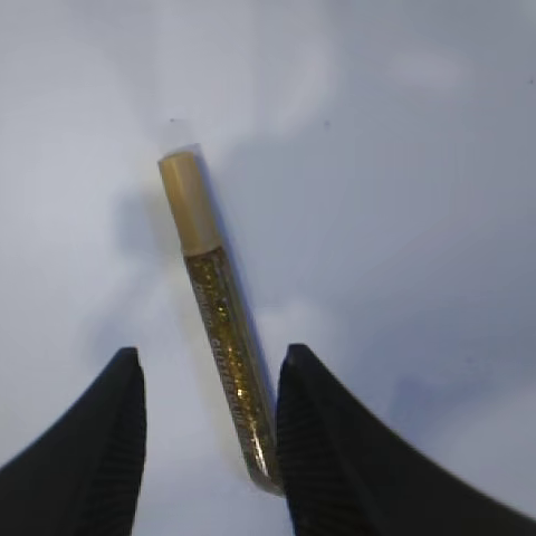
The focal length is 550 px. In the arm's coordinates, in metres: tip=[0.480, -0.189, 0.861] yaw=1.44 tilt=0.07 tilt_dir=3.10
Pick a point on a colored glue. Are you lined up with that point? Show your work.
Colored glue: at (222, 324)
Spot straight below the gripper: (205, 264)
Error right in the image ≈ 0.006 m
Error up in the image ≈ -0.020 m
Image right, in the arm's axes = (cos(yaw), sin(yaw)) = (cos(1.44), sin(1.44)) = (0.130, 0.991)
Image up, in the arm's axes = (-sin(yaw), cos(yaw)) = (-0.991, 0.130)
Move = error right × image right + error up × image up = 0.006 × (0.130, 0.991) + (-0.020) × (-0.991, 0.130) = (0.021, 0.003) m
New position = tip + move = (0.480, -0.189) + (0.021, 0.003) = (0.501, -0.186) m
Distance to move = √(0.021² + 0.003²) = 0.021 m
Lined up (within 0.02 m)? 0.021 ≥ 0.02, so no
